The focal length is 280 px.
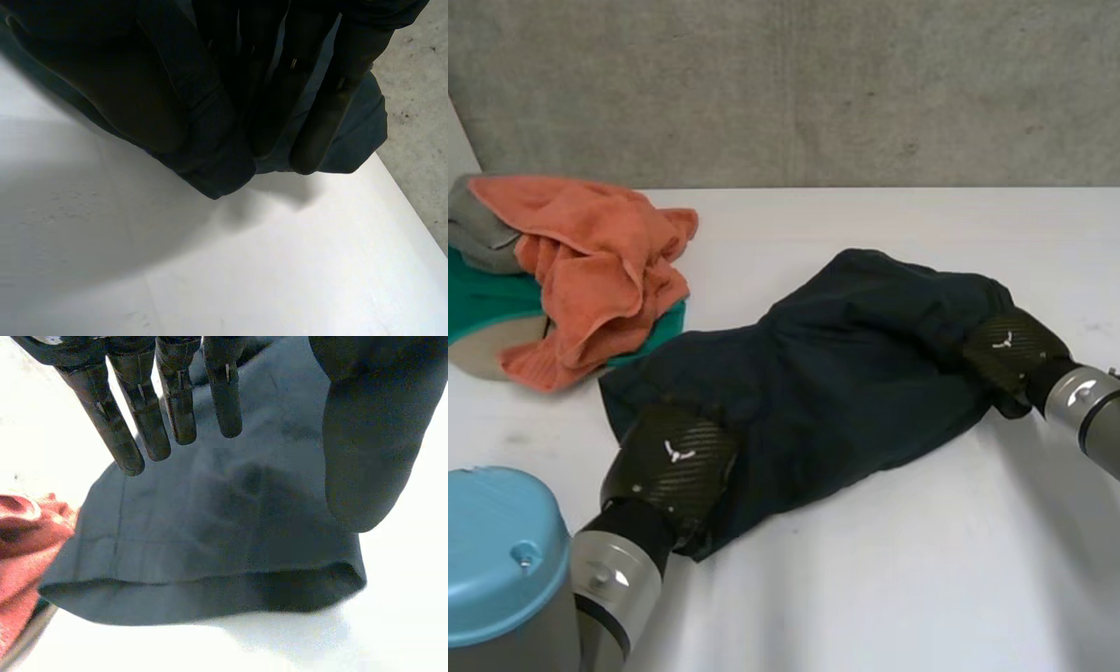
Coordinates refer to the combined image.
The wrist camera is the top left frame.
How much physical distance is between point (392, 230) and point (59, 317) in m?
0.368

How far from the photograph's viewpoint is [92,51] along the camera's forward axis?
6.4 centimetres

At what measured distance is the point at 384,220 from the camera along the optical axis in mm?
338

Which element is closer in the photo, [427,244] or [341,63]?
[341,63]

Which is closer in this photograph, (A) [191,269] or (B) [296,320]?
(A) [191,269]

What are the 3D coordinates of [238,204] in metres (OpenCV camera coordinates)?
(0.011, 0.024, 0.169)

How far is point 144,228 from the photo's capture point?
0.390 feet

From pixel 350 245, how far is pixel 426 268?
0.204 metres

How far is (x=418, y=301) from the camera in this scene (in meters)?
0.275

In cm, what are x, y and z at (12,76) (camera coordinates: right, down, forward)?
(-8.9, -3.8, 11.6)

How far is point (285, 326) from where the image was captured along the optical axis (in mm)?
142

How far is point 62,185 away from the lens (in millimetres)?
106

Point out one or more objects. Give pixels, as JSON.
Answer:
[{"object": "cloth", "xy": [217, 168]}]

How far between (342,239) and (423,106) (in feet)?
1.301

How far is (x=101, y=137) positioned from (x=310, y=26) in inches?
4.05

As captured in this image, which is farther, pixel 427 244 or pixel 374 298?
pixel 427 244

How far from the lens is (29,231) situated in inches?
3.57

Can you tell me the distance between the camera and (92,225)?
10.5cm
